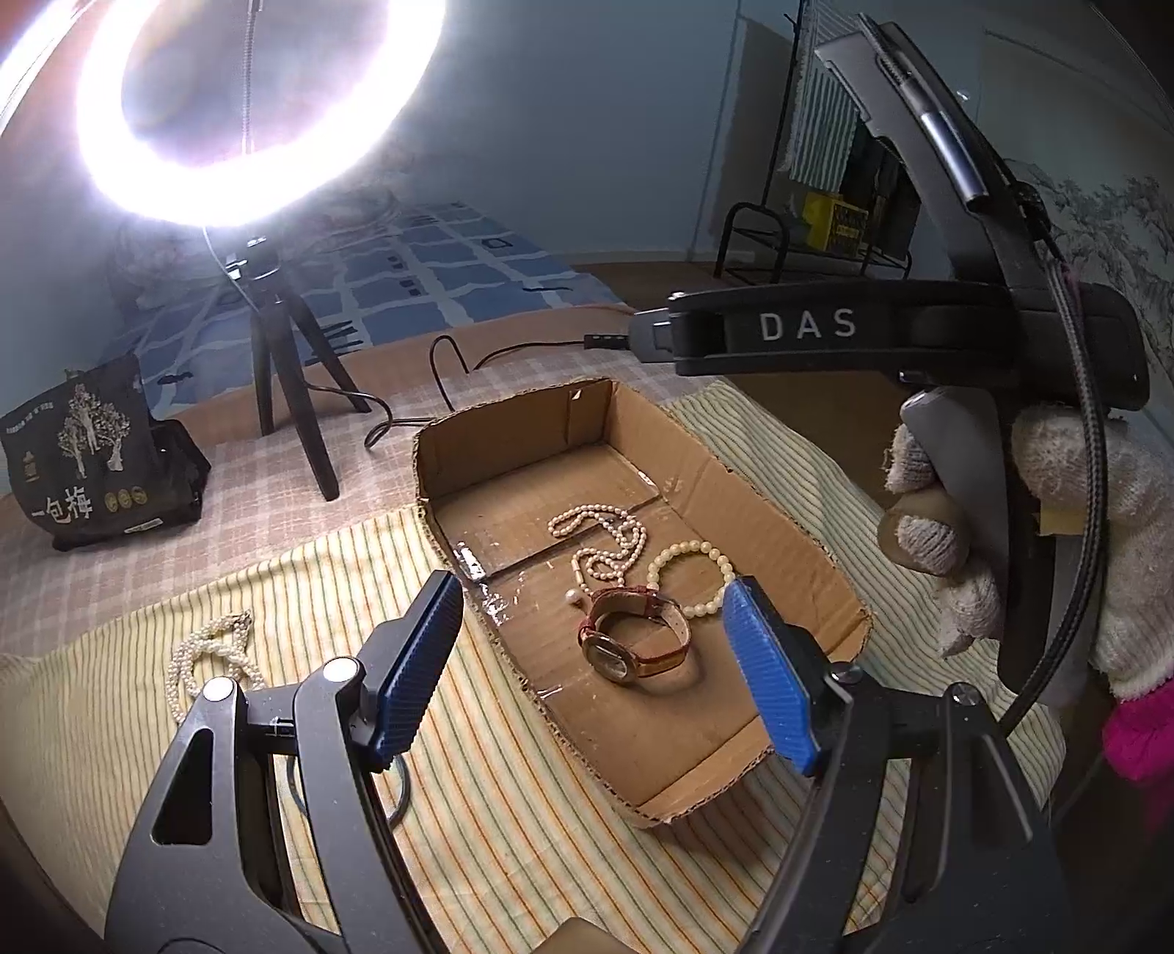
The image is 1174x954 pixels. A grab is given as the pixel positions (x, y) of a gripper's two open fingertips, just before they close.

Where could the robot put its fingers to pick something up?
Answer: [[567, 611], [699, 663]]

